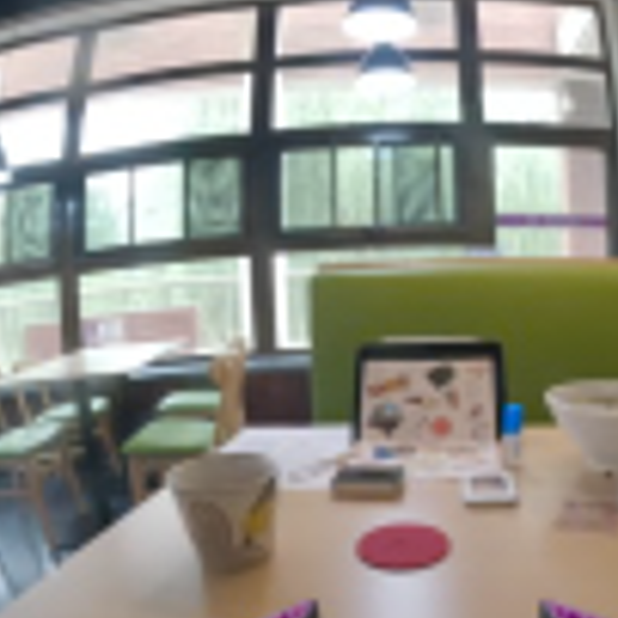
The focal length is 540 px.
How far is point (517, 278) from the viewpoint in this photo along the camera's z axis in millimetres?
1330

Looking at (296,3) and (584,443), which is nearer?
(584,443)

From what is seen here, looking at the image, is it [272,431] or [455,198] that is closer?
[272,431]

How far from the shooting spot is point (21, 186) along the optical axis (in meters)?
3.419

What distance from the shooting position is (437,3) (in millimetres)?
3131

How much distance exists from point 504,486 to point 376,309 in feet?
2.917

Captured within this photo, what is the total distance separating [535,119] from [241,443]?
3.053m

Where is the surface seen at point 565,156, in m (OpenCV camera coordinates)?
(1.566, -1.041, 3.057)

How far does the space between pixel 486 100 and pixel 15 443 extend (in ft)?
10.637

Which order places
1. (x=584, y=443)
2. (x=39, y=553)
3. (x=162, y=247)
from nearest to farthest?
(x=584, y=443) < (x=39, y=553) < (x=162, y=247)

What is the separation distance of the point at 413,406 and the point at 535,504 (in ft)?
1.068

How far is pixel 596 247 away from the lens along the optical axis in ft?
10.016

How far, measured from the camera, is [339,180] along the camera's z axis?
329.3 cm

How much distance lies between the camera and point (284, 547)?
1.590ft

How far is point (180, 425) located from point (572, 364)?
160.4 centimetres

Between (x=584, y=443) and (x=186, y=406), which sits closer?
(x=584, y=443)

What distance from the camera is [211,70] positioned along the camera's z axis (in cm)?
328.9

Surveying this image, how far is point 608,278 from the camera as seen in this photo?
1.267 metres

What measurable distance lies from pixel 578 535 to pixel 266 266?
3.038m

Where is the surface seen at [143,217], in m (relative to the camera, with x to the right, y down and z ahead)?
(-1.113, -0.630, 3.416)

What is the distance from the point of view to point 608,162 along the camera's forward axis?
116.58 inches

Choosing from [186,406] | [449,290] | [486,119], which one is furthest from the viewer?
[486,119]

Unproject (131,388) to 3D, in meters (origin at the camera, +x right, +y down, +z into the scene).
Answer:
(-1.130, 0.448, 3.216)
